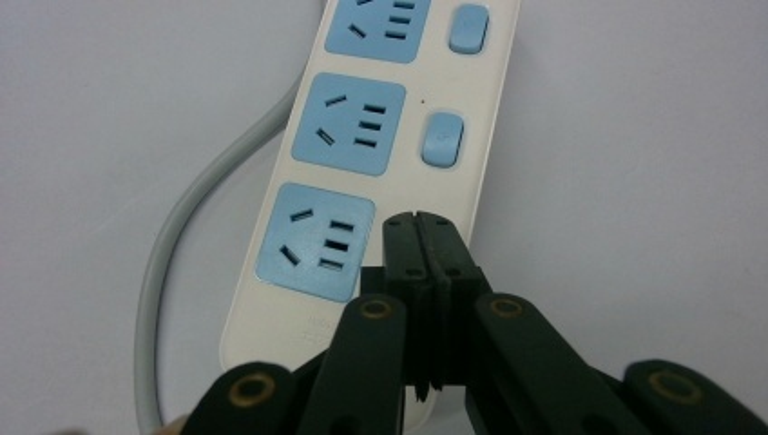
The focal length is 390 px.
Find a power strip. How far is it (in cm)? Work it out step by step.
Position in the image: (381, 144)
Endpoints: (279, 154), (473, 215)
Span in the image = √((473 − 279)² + (215 − 154)²) = 203 px
True span ≈ 6.9 cm
Distance from the camera = focal length × true span / span in the image = 390 × 6.9 / 203 = 13.3 cm
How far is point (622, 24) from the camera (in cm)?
16.3
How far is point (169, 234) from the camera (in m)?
0.167
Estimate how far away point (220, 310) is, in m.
0.159
